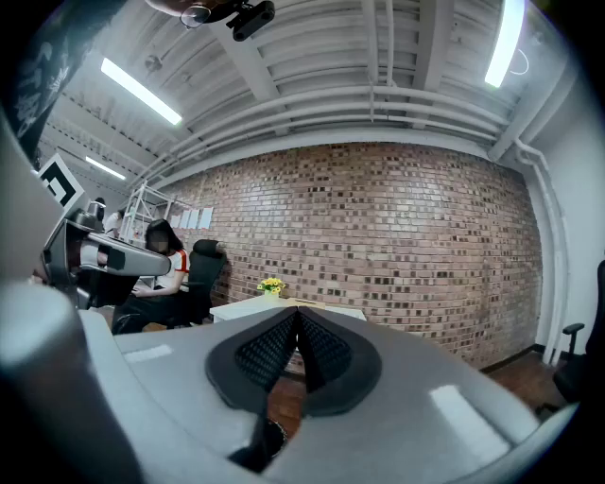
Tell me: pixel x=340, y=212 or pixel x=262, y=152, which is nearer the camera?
pixel x=340, y=212
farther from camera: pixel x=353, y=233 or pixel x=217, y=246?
pixel x=217, y=246
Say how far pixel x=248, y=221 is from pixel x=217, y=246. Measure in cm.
45
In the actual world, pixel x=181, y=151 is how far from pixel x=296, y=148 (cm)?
193
